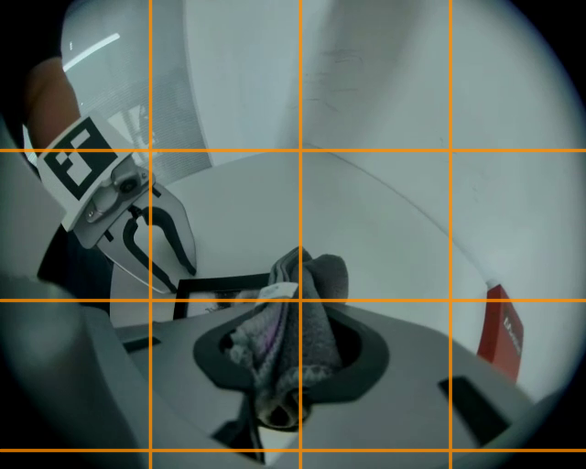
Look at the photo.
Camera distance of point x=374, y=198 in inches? 10.4 inches
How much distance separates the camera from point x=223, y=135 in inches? 30.7 inches
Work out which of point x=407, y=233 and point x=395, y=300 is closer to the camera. point x=395, y=300
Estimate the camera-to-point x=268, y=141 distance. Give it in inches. 23.4 inches
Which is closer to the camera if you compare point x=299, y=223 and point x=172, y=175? point x=299, y=223
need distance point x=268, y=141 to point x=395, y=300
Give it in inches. 28.9 inches
